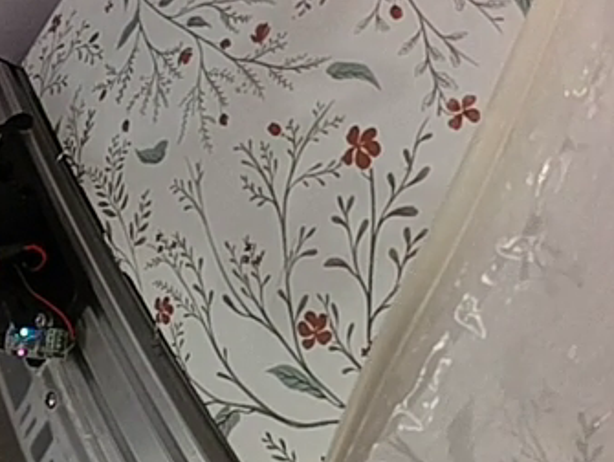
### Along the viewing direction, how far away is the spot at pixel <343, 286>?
The spot at pixel <343, 286> lies at roughly 24.7 centimetres from the camera.

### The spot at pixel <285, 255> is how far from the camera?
The camera sees the spot at pixel <285, 255> at a depth of 26.8 centimetres.

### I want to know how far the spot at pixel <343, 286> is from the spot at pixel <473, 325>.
The Euclidean distance from the spot at pixel <343, 286> to the spot at pixel <473, 325> measures 5.7 centimetres.

